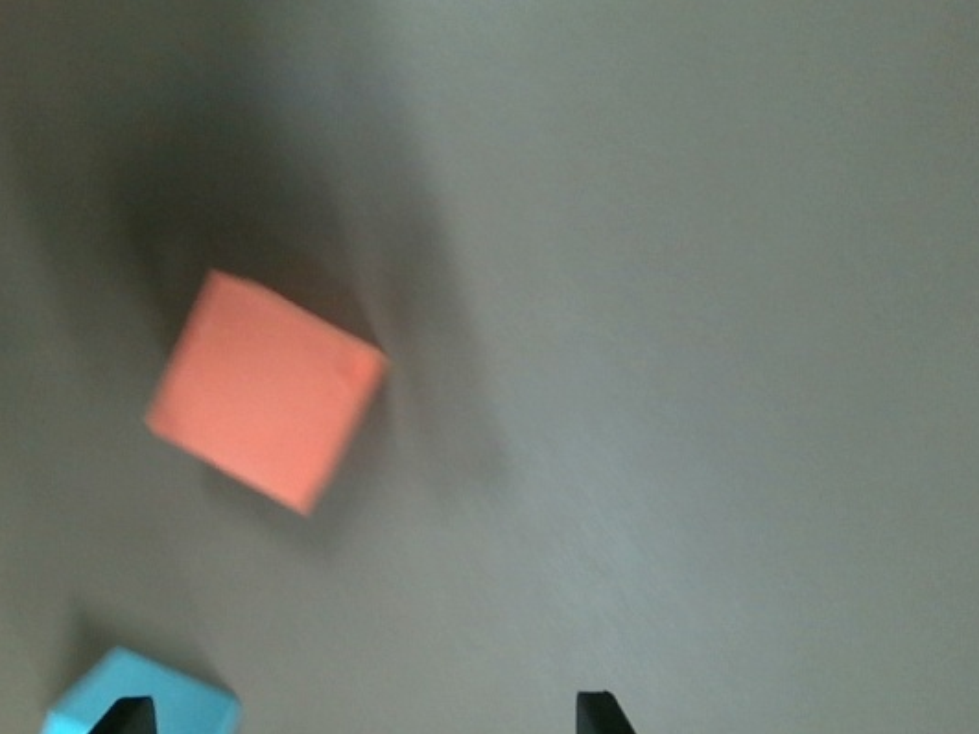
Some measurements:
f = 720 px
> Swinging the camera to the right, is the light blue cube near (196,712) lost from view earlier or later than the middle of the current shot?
earlier
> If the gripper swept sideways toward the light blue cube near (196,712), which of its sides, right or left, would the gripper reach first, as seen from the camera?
right
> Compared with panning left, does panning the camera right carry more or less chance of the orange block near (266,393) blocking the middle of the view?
less
